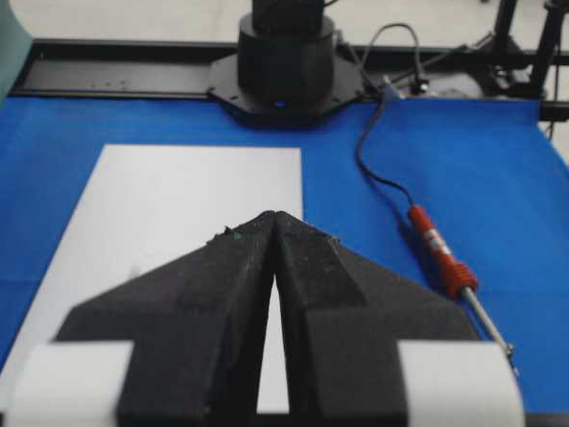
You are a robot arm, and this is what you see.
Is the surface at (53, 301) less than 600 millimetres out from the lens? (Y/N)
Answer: Y
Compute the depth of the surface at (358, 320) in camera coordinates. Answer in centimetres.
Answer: 7.7 centimetres
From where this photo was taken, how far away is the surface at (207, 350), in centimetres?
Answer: 7.1 centimetres
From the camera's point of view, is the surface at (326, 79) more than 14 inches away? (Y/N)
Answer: Y
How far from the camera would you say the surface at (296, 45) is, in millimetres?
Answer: 659 millimetres
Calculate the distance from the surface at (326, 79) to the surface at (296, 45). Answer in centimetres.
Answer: 6.6 centimetres
